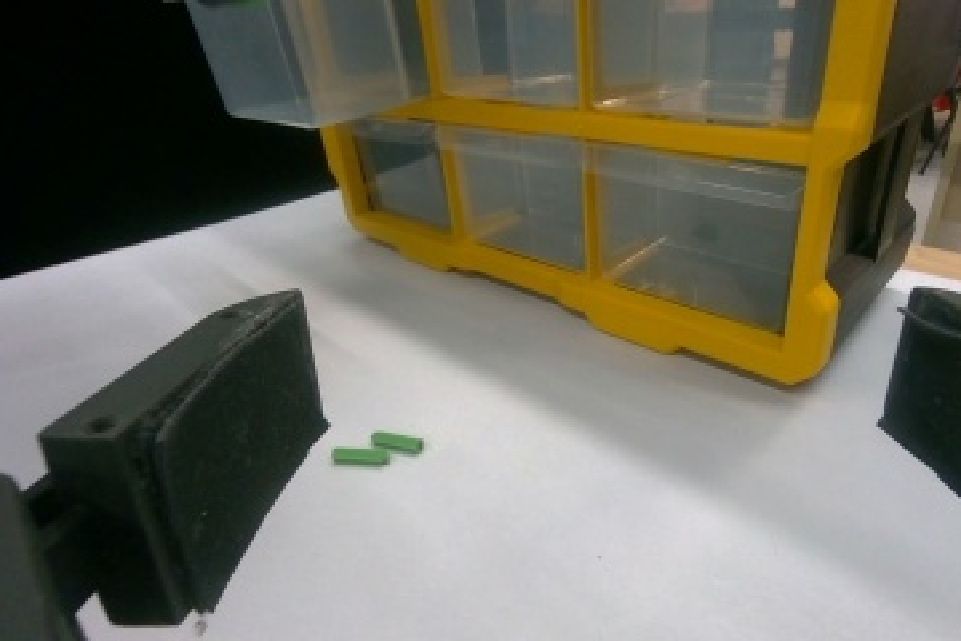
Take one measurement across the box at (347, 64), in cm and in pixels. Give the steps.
Real size ≈ 12.4 cm
Edge pixels: (212, 64), (425, 64)
Size in pixels = 425 − 212 = 213 px
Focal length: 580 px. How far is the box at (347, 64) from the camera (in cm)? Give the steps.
Distance = focal length × real size / size in pixels = 580 × 12.4 / 213 = 33.8 cm
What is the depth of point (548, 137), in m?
0.32
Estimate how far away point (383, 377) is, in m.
0.32
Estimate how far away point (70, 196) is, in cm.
53.5
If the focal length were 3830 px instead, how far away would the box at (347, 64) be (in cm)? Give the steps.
Distance = focal length × real size / size in pixels = 3830 × 12.4 / 213 = 223.0 cm
